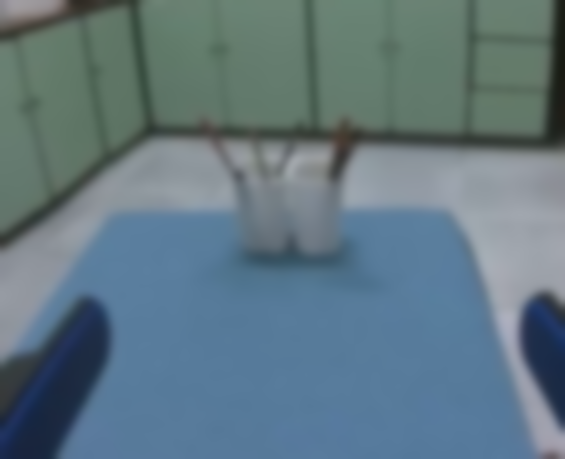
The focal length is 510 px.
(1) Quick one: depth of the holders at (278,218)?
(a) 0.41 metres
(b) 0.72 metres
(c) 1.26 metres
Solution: b
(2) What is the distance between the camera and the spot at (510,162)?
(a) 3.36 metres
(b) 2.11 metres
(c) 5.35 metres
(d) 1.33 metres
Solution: b
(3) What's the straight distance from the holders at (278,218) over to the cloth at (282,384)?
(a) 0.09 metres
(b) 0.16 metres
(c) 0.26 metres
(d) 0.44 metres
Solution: c
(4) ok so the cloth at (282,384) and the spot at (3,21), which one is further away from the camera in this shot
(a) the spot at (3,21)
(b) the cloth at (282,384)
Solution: a
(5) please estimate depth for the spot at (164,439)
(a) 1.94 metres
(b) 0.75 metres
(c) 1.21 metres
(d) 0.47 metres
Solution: d
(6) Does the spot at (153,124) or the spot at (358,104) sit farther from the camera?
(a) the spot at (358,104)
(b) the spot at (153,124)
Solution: b
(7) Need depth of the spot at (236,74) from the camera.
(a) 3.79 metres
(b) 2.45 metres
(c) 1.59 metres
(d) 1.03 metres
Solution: b
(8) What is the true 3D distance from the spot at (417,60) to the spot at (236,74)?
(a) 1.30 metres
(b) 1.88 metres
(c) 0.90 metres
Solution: c
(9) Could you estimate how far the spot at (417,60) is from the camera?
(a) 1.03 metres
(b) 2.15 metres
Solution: b
